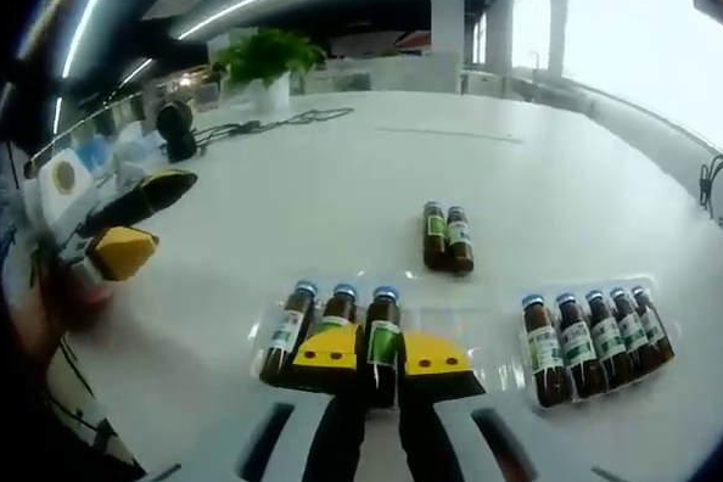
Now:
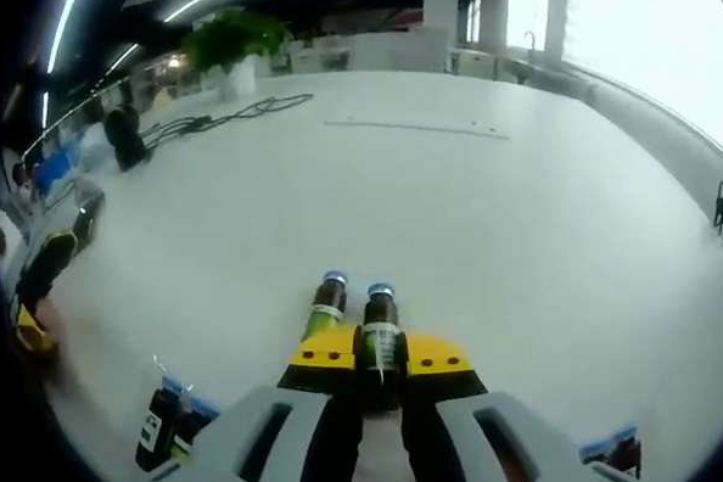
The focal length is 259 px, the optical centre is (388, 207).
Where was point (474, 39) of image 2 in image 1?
[480, 60]
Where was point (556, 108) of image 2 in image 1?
[559, 120]
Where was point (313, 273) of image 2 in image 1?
[405, 211]
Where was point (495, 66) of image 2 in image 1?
[503, 85]
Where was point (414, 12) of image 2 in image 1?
[423, 35]
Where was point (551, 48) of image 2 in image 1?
[554, 66]
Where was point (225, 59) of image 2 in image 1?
[267, 73]
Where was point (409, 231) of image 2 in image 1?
[463, 190]
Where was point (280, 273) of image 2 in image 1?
[380, 212]
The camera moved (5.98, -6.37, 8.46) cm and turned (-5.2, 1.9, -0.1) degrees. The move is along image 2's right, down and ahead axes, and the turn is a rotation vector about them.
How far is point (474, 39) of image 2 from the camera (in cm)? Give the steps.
In image 1: (480, 60)
Lens distortion: too large to triangulate
Depth by eye: about 428.1 cm
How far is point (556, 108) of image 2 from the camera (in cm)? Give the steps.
In image 1: (559, 120)
Lens distortion: too large to triangulate
Depth by eye: about 57.4 cm
